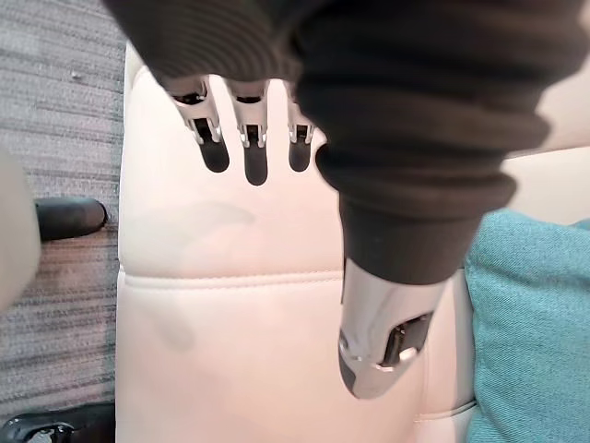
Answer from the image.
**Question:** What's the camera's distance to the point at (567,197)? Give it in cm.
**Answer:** 46.0 centimeters

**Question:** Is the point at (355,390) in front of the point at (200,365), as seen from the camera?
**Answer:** Yes

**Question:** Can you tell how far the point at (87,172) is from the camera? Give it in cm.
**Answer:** 48.8 centimeters

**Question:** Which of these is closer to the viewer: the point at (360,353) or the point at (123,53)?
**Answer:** The point at (360,353)

